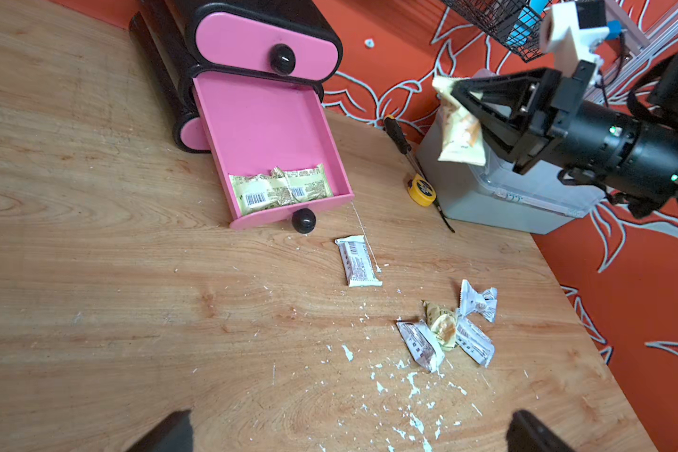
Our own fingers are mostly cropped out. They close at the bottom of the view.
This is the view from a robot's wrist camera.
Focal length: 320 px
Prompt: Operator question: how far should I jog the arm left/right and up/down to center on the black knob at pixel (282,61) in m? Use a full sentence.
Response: To line the gripper up with the black knob at pixel (282,61), it should move 0.074 m left and 0.102 m up.

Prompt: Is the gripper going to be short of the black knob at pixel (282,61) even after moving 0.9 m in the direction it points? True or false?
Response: False.

